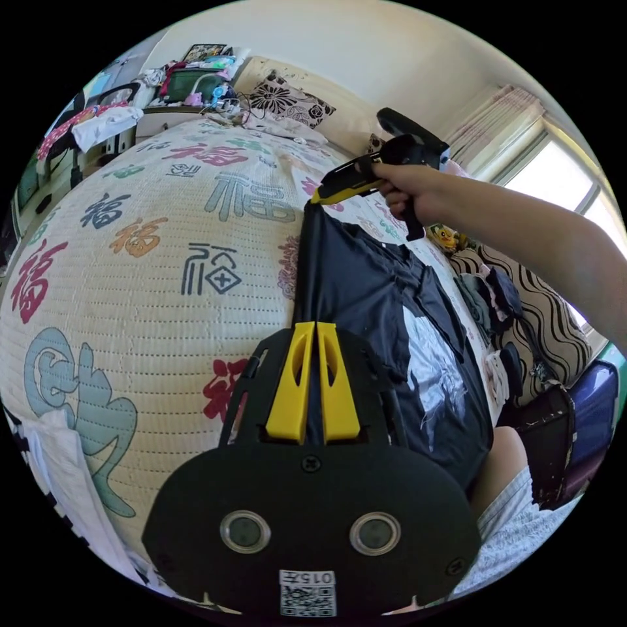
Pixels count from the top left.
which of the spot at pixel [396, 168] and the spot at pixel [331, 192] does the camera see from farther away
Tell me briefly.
The spot at pixel [331, 192].
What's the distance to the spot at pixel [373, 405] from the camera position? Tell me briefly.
6.9 centimetres.
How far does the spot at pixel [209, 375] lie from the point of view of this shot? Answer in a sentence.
It's about 11.8 centimetres away.
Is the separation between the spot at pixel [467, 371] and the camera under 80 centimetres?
Yes.
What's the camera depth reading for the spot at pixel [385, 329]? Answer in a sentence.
I'd say 23.9 centimetres.
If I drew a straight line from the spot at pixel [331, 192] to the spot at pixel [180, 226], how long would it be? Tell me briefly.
Best guess: 20.3 centimetres.
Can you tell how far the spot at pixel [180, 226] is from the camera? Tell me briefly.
About 15.9 centimetres.
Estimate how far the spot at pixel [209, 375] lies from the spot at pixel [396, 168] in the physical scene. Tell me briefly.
26.9 centimetres or so.
